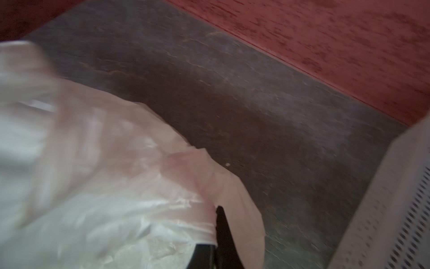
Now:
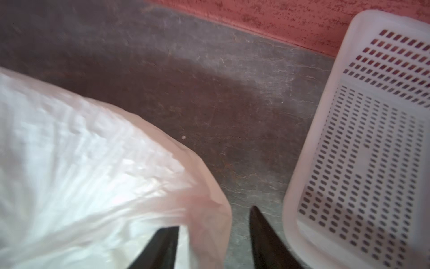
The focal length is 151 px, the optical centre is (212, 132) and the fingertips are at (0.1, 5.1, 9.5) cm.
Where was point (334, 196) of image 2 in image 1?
out of view
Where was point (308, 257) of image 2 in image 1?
out of view
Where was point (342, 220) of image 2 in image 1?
out of view
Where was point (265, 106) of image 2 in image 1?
[316, 154]
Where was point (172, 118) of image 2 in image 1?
[219, 141]
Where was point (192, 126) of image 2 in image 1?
[237, 155]
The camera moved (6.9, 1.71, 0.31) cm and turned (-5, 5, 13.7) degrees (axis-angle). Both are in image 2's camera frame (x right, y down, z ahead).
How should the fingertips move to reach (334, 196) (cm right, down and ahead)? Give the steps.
Same point in image 1: out of view, so can't triangulate
Depth ≈ 24.7 cm
Right of the camera ≈ 20.0 cm
Down from the camera ≈ 9.8 cm
Offset = (right, down, depth) - fingertips = (20.0, 9.8, 24.7) - (0.1, 5.1, 9.5) = (19.9, 4.7, 15.2) cm
Between the fingers? no
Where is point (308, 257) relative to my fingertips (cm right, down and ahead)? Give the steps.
Same point in image 1: out of view, so can't triangulate
Depth ≈ 14.1 cm
Right of the camera ≈ 9.1 cm
Down from the camera ≈ 10.9 cm
Offset = (right, down, depth) - fingertips = (9.1, 10.9, 14.1) - (0.1, 5.1, 9.5) = (9.0, 5.8, 4.6) cm
Between the fingers? no
